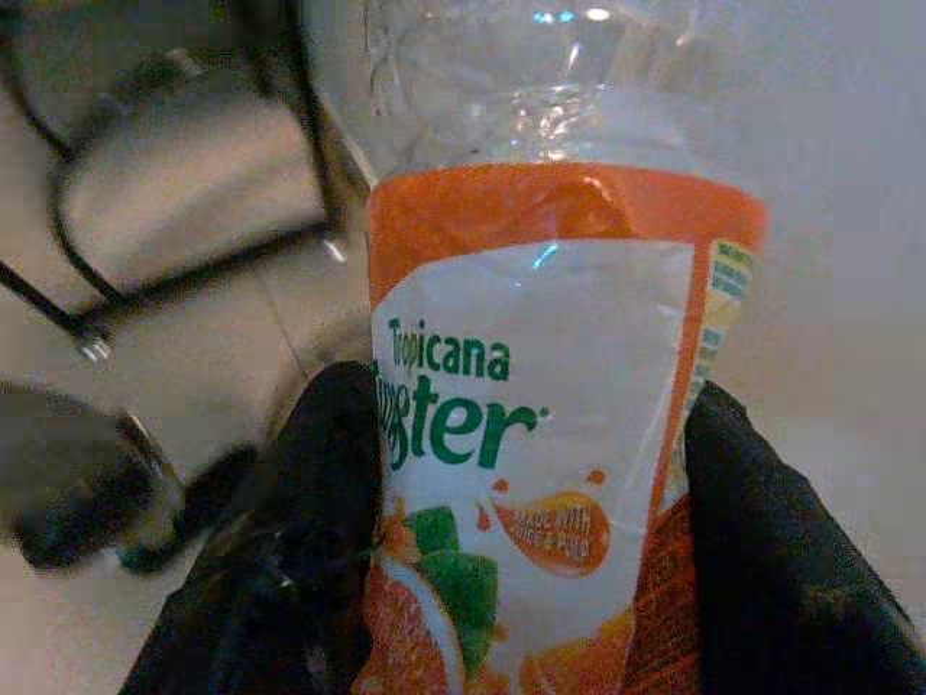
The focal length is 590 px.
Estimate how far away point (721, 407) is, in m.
0.077
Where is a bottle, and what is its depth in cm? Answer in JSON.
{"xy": [567, 235], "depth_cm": 6.1}
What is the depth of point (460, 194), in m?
0.065
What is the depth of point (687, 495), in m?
0.070
